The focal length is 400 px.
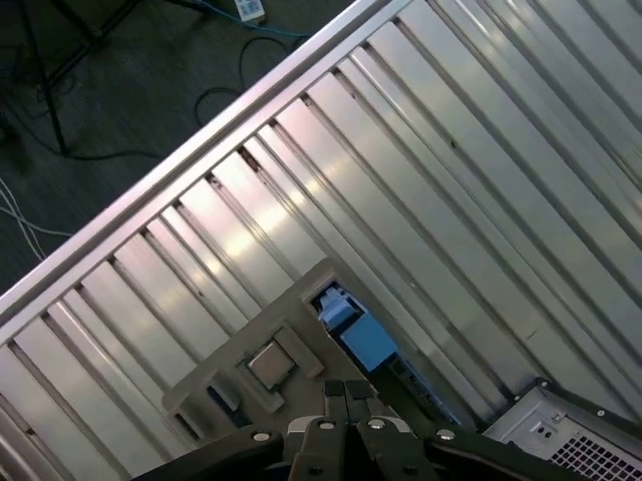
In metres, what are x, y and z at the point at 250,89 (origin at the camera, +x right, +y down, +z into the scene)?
(-0.066, -0.150, 0.383)

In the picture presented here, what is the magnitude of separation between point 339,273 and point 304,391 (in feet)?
0.371

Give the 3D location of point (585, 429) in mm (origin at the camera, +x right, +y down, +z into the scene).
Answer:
(211, 146, 311)

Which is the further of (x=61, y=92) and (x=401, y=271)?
(x=61, y=92)

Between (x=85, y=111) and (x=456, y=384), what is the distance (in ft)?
4.244

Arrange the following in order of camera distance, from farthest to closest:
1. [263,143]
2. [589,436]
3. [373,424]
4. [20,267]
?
[20,267], [263,143], [589,436], [373,424]

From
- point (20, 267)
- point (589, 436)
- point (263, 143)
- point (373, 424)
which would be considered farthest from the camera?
point (20, 267)

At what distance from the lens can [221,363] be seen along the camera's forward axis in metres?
0.362

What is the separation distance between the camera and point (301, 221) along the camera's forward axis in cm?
38.4

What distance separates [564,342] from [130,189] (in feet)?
1.454

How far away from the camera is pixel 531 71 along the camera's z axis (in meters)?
0.396

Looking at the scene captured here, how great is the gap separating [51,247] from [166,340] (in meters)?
1.057

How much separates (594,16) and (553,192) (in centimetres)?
18.7

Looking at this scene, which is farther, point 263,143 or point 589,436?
point 263,143

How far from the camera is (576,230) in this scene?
0.392 meters

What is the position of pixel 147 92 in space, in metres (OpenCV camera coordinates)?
(-0.522, -0.467, 1.209)

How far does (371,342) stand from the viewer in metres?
0.219

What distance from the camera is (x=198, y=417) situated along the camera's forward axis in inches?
13.78

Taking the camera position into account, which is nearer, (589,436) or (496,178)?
(589,436)

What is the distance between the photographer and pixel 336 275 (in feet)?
1.202

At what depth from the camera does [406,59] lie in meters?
0.392

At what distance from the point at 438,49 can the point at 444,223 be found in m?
0.174

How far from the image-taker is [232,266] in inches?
14.85
